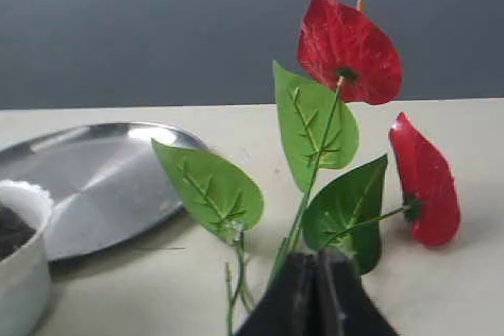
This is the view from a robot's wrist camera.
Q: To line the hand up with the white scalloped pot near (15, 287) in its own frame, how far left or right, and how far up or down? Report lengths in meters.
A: You'd move 0.178m left and 0.115m down.
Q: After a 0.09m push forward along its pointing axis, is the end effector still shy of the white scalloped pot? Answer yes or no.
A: Yes
